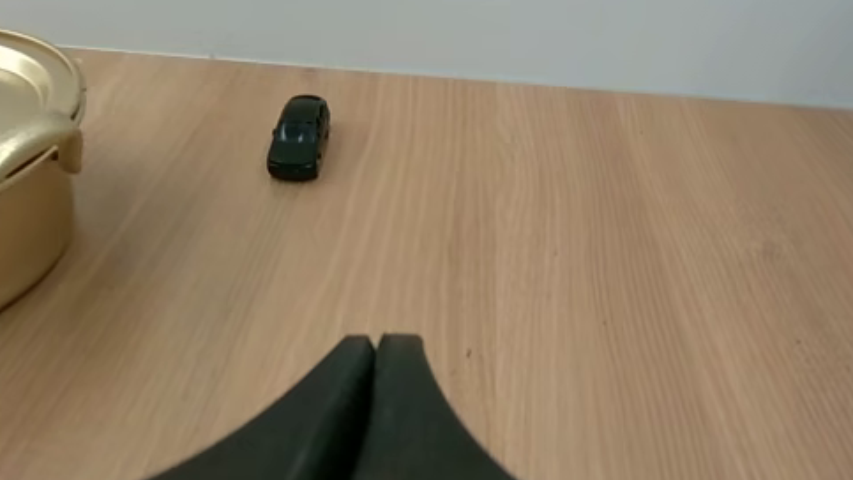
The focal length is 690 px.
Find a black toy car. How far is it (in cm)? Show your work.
Position in the image: (295, 157)
Opposite edges: (273, 130), (325, 145)
Apparent size = √((325 - 273)² + (145 - 130)²) = 54 px
Actual size ≈ 3.1 cm
Distance from the camera = focal length × actual size / apparent size = 690 × 3.1 / 54 = 39.6 cm
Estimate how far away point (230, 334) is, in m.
0.282
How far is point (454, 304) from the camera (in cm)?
30.6
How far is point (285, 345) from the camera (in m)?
0.280
